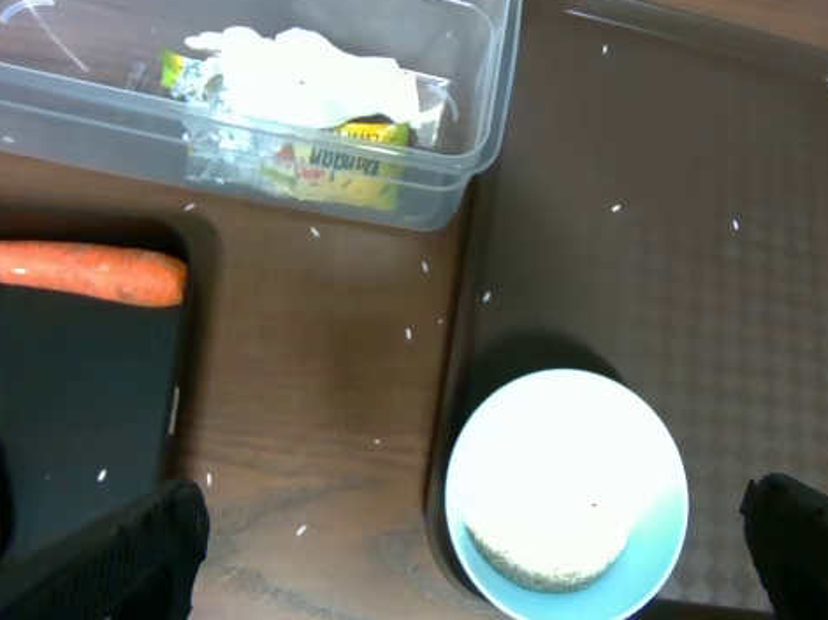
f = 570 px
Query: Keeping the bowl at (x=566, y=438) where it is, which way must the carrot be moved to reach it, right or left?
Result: right
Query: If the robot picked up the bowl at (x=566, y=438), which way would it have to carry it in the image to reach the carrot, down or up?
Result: up
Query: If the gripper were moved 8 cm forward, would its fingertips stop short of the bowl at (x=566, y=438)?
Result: Yes.
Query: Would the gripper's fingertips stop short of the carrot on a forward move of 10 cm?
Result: Yes.
